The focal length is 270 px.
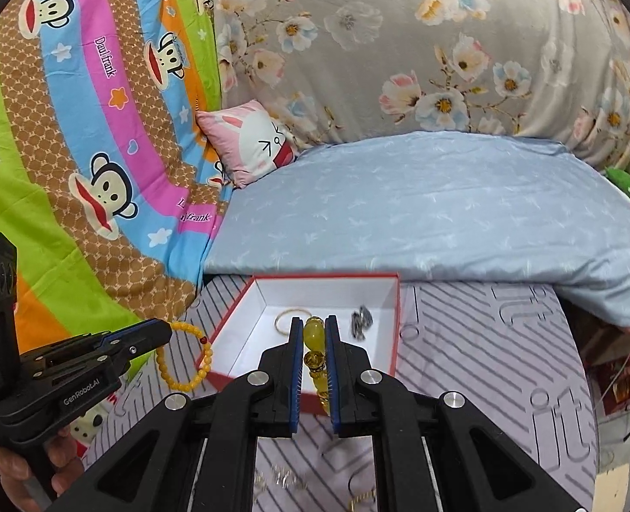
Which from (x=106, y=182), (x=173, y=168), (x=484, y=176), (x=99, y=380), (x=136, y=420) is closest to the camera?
(x=99, y=380)

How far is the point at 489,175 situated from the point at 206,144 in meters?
0.980

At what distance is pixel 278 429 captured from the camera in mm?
60

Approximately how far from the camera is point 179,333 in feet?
1.424

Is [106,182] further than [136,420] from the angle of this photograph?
Yes

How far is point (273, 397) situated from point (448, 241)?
0.435m

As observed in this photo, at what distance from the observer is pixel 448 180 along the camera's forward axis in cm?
63.8

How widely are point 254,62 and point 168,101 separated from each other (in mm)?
477

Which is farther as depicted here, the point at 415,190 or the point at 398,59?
the point at 398,59

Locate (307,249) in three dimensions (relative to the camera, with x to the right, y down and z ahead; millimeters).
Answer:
(-14, -12, 505)

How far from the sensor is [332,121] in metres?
1.048

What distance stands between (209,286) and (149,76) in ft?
2.189

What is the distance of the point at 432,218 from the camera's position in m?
0.500

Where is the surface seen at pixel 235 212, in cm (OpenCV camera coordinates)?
(-23.2, -12.6, 75.5)

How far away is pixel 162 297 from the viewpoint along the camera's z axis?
0.521 m

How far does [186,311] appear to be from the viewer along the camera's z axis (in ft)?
1.613

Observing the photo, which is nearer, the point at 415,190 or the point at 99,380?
the point at 99,380

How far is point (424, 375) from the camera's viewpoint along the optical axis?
278mm

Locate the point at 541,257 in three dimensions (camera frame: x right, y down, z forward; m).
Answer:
(0.374, 0.001, 0.327)

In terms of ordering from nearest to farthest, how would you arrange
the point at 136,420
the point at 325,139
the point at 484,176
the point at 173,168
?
the point at 136,420, the point at 484,176, the point at 173,168, the point at 325,139

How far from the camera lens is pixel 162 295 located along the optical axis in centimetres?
52.2

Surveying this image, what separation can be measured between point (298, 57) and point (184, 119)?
0.519m

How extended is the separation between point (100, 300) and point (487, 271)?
675 millimetres
